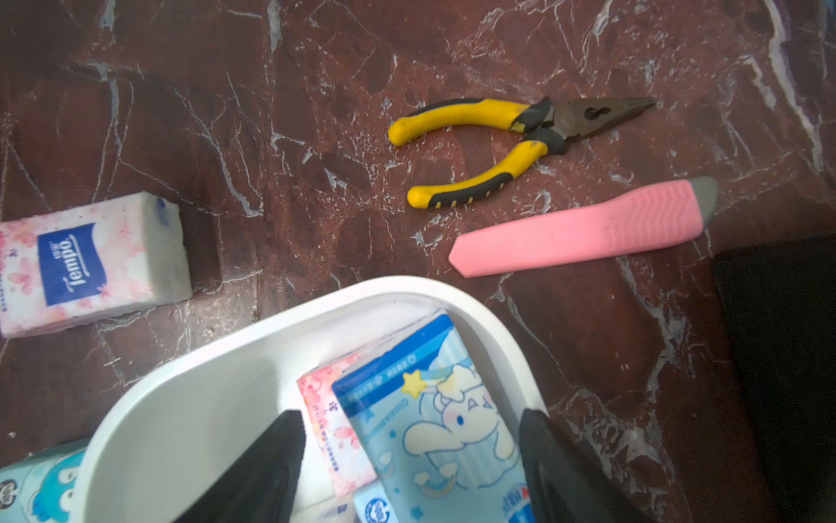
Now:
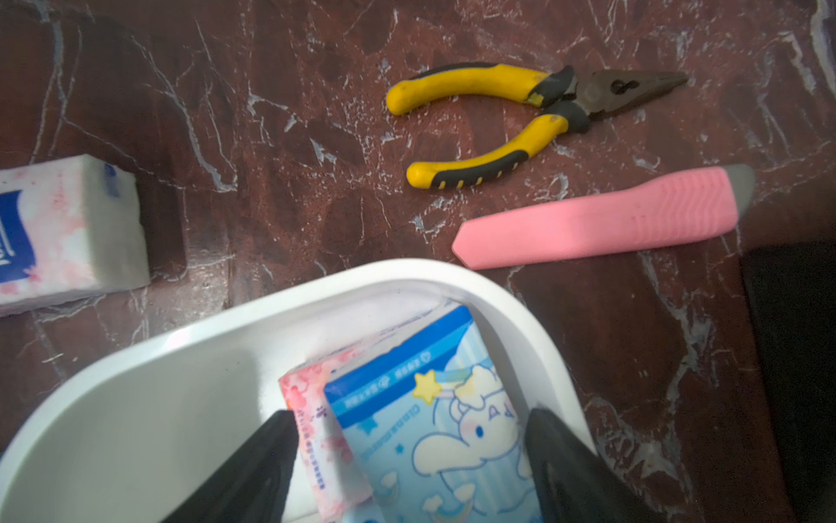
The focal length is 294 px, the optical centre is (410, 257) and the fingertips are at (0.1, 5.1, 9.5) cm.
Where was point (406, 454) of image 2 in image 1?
[398, 438]
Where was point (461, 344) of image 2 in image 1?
[442, 347]
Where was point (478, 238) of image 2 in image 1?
[470, 250]
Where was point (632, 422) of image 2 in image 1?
[615, 411]
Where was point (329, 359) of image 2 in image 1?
[338, 362]
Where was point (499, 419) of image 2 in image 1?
[477, 410]
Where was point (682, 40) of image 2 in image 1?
[650, 68]
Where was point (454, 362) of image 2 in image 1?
[436, 363]
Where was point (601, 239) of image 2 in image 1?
[579, 247]
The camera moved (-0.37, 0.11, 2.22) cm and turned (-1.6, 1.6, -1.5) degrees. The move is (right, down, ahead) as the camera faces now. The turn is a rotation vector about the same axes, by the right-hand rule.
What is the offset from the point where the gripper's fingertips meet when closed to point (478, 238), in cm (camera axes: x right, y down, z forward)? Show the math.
In image 1: (470, 250)
Lens distortion: small
With the camera's turn undone = (470, 250) rotated by (1.6, -1.6, 1.5) degrees = (462, 243)
Disparity in x = 462 - 478 = -16 px
Pixels from centre = 462 - 410 = 52 px
Depth = (focal length × move right - pixels from centre × move ahead) / disparity = (294 × (-0.37) - 52 × 2.22) / (-16) = (-108.78 - 115.44) / (-16) = -224.22 / (-16) = 14.0 cm
Right of the camera = (x - centre x) × depth / focal length = (478 - 410) × 14.0 / 294 = 3.2 cm
Down from the camera = (y - centre y) × depth / focal length = (238 - 257) × 14.0 / 294 = -0.9 cm
From the fingertips = (right, down, depth) - fingertips = (3.2, -0.9, 14.0) - (0.1, 5.1, 9.5) = (3.1, -6.0, 4.5) cm
Between the fingers? no
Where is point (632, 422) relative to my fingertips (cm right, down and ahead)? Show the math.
In image 1: (615, 411)
Lens distortion: small
With the camera's turn undone = (615, 411) rotated by (1.6, -1.6, 1.5) degrees = (596, 403)
Disparity in x = 596 - 632 = -36 px
Pixels from centre = 596 - 410 = 186 px
Depth = (focal length × move right - pixels from centre × move ahead) / disparity = (294 × (-0.37) - 186 × 2.22) / (-36) = (-108.78 - 412.92) / (-36) = -521.7 / (-36) = 14.5 cm
Right of the camera ≈ 11.0 cm
Down from the camera ≈ 7.6 cm
From the fingertips = (right, down, depth) - fingertips = (11.0, 7.6, 14.5) - (0.1, 5.1, 9.5) = (10.9, 2.5, 5.0) cm
Between the fingers? no
